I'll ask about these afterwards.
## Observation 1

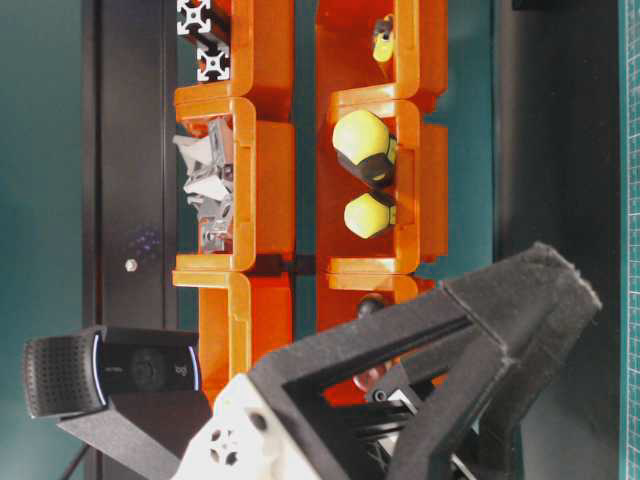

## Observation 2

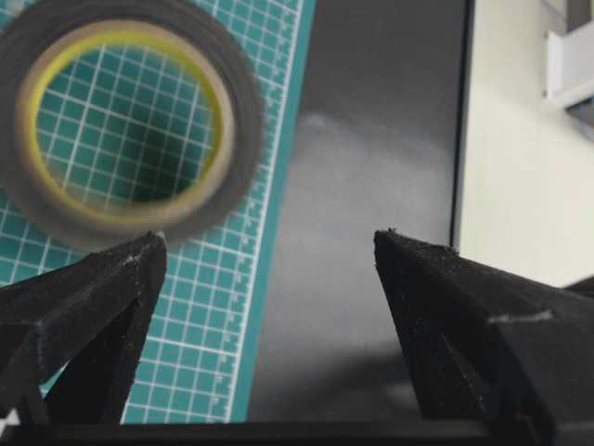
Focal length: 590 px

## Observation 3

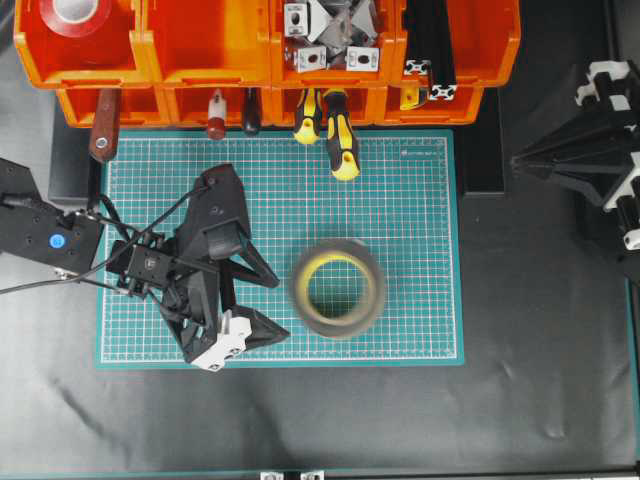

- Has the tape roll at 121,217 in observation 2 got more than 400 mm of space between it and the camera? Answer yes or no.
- No
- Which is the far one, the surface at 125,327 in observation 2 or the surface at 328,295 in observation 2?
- The surface at 328,295 in observation 2
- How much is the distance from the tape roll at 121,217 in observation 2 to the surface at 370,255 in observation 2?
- 162 mm
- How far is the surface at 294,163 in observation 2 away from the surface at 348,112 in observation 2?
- 54 mm
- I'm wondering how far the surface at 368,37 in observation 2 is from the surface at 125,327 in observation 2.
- 296 mm
